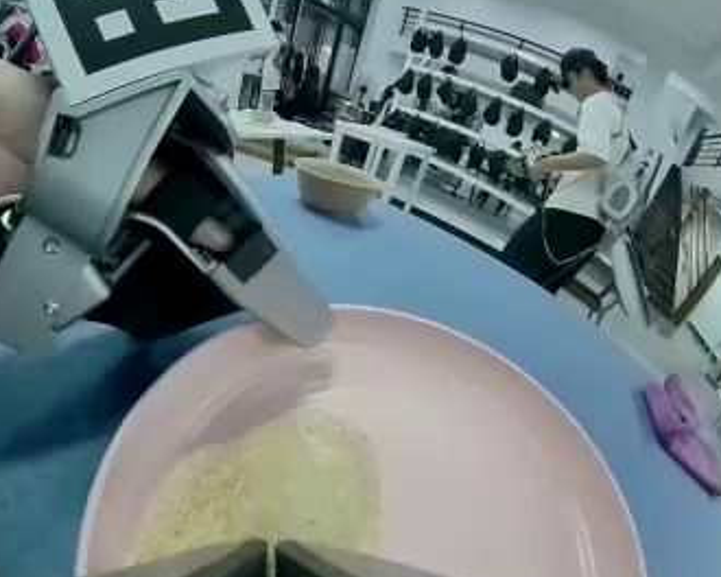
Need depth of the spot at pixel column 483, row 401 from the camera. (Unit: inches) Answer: approx. 8.0 in
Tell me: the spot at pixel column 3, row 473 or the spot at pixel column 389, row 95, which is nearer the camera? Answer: the spot at pixel column 3, row 473
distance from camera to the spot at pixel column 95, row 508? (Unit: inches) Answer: approx. 2.3 in
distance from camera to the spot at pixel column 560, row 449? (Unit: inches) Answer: approx. 7.0 in
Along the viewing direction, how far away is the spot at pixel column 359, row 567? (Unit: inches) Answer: approx. 2.9 in
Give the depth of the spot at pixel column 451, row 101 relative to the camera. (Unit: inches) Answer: approx. 125.3 in
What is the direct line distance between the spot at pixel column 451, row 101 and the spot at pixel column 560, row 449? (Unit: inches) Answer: approx. 142.6 in
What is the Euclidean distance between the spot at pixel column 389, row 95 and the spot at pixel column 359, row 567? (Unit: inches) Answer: approx. 152.9 in
